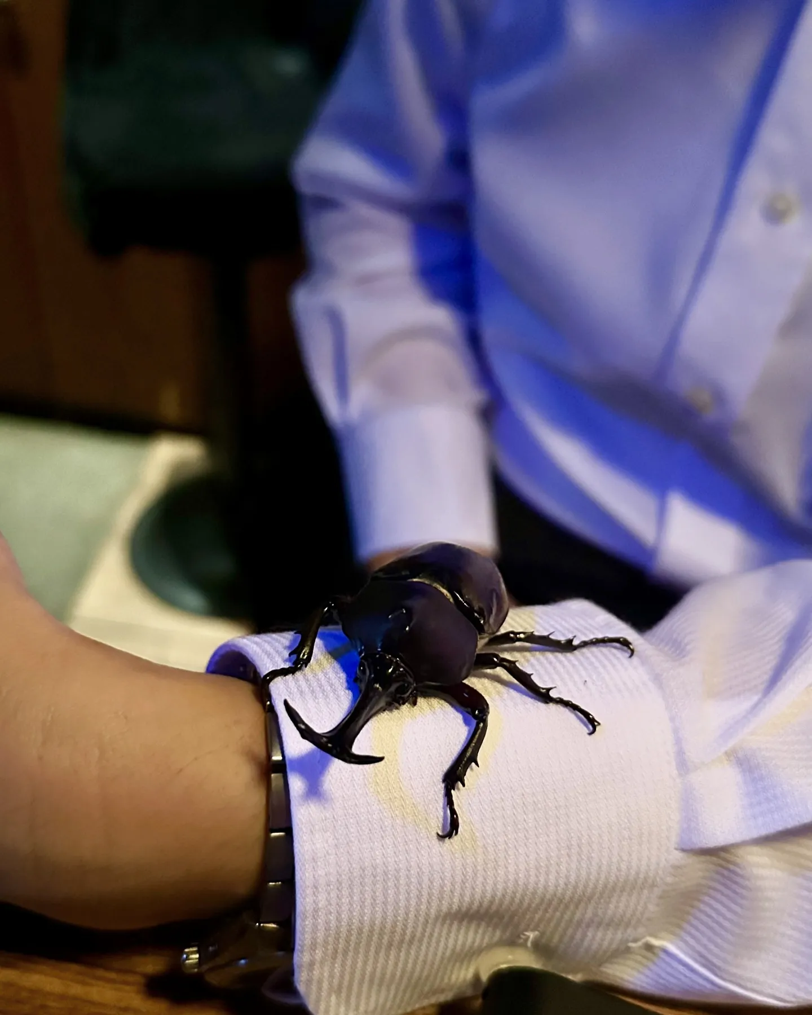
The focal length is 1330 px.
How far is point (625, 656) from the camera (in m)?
0.280
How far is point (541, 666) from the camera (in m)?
0.276
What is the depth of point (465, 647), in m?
0.282
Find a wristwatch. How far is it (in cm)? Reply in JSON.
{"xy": [272, 908], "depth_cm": 24.7}
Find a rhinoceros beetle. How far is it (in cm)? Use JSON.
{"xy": [426, 649], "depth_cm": 28.1}
